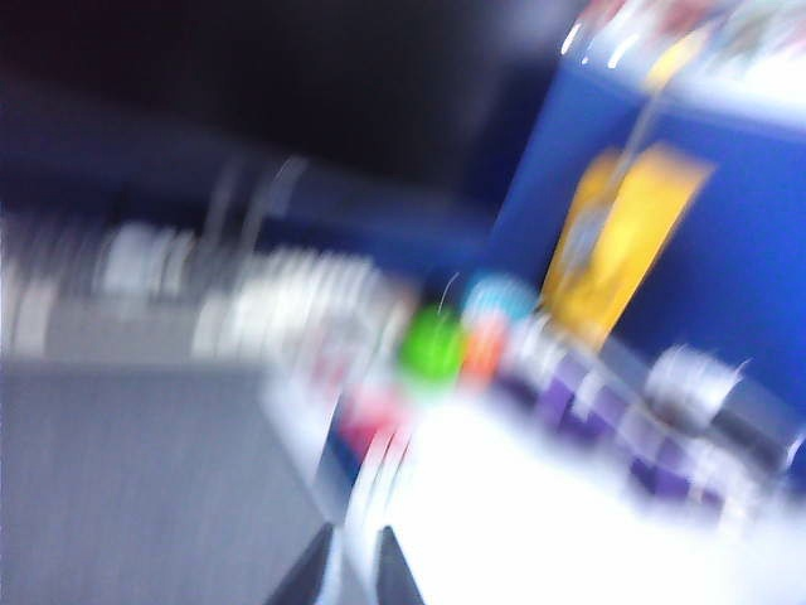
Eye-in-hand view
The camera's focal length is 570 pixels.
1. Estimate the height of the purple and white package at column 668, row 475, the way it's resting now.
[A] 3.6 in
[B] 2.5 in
[B] 2.5 in
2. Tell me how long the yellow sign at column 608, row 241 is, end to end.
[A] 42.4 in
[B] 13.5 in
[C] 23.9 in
[B] 13.5 in
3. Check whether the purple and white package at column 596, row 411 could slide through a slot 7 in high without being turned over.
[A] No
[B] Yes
[B] Yes
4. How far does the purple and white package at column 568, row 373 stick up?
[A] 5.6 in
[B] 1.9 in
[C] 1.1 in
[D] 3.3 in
[D] 3.3 in
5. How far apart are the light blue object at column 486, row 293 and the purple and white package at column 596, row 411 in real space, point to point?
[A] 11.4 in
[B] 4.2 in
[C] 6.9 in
[A] 11.4 in
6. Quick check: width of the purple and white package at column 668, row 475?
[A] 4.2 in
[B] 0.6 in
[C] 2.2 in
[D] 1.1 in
[C] 2.2 in
